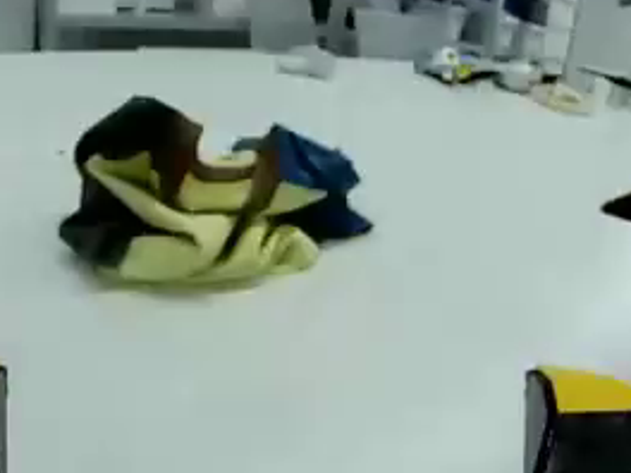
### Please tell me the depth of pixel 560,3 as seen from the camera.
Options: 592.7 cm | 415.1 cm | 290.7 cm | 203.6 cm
415.1 cm

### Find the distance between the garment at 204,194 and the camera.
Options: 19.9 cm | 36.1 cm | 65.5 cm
36.1 cm

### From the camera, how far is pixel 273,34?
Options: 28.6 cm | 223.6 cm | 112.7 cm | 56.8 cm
223.6 cm

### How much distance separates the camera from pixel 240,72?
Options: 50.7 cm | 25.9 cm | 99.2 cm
99.2 cm

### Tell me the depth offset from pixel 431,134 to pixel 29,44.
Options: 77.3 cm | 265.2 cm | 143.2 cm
143.2 cm

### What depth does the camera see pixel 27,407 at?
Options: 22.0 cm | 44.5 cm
22.0 cm

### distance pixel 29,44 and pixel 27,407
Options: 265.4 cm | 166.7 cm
265.4 cm

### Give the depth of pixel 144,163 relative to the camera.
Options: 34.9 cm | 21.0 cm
34.9 cm

